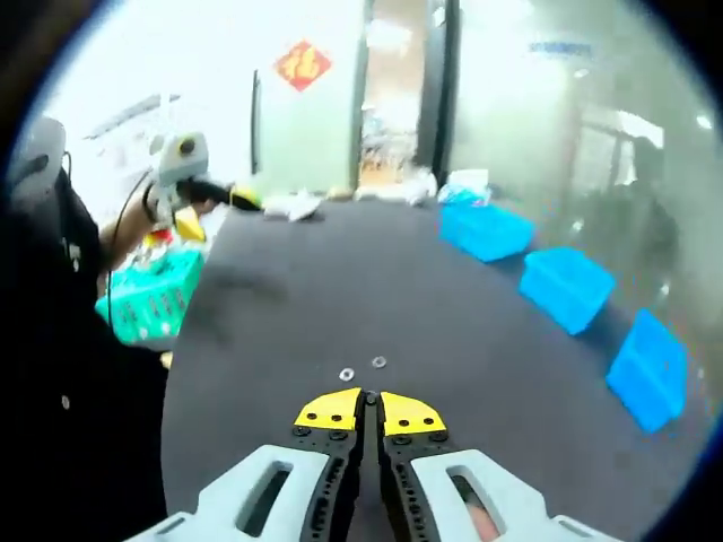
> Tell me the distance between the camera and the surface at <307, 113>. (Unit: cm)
From where the picture was taken, the surface at <307, 113> is about 129.2 cm away.
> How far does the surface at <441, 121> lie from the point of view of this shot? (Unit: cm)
The camera sees the surface at <441, 121> at a depth of 68.2 cm.
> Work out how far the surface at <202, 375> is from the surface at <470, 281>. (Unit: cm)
The segment joining the surface at <202, 375> and the surface at <470, 281> has a length of 31.7 cm.
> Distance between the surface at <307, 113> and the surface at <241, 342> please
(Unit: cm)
The surface at <307, 113> and the surface at <241, 342> sit about 164.4 cm from each other.
